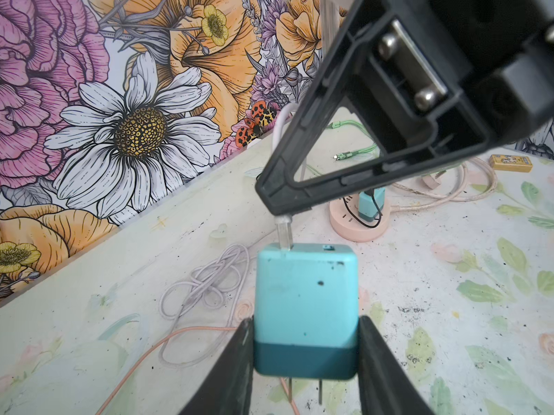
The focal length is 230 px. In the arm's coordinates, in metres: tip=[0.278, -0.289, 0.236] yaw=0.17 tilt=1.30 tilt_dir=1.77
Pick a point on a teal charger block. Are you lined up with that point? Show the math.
Teal charger block: pixel (306, 297)
Where the gripper would land if lowered vertically: (304, 334)
Error right in the image ≈ 0.002 m
Error up in the image ≈ 0.007 m
Image right, in the arm's axes = (cos(yaw), sin(yaw)) = (cos(0.17), sin(0.17)) = (0.986, 0.169)
Image up, in the arm's axes = (-sin(yaw), cos(yaw)) = (-0.169, 0.986)
Move = error right × image right + error up × image up = 0.002 × (0.986, 0.169) + 0.007 × (-0.169, 0.986) = (0.001, 0.007) m
Goal = tip + move = (0.278, -0.289) + (0.001, 0.007) = (0.279, -0.282) m
Length of the move = √(0.001² + 0.007²) = 0.007 m
Lined up (within 0.02 m)? 0.007 < 0.02, so yes
